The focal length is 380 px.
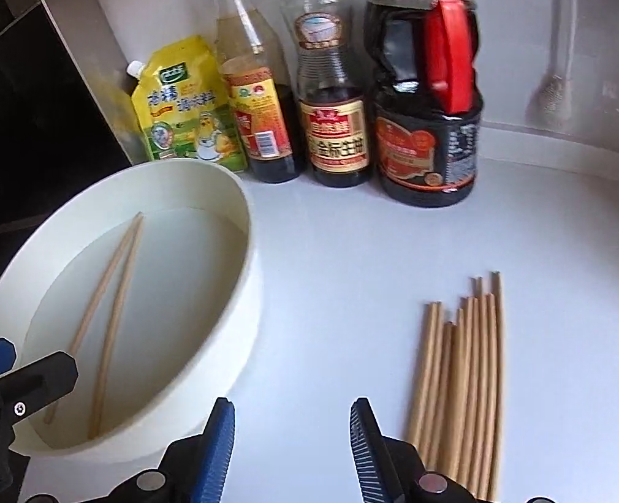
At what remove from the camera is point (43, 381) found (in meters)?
0.118

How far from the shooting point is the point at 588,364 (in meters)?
0.222

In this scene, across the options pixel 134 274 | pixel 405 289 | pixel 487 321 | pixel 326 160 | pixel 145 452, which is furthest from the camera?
pixel 326 160

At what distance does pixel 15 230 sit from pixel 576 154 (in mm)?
848

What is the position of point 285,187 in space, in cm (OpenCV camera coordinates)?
(-2.6, -7.1, 41.2)

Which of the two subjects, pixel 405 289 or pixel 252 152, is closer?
pixel 405 289

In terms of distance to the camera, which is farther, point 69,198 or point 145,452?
point 69,198

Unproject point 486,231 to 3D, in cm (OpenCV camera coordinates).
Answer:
(16.4, -2.4, 32.4)

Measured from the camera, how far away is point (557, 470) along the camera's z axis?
178mm

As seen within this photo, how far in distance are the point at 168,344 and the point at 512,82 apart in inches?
16.53

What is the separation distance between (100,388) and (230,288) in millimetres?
133

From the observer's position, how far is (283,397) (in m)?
0.250

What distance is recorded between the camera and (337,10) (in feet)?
0.859

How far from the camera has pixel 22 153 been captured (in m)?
0.405

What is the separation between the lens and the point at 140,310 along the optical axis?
0.977ft

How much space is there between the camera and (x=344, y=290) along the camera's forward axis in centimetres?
30.5

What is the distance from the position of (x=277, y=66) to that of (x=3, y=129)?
383mm
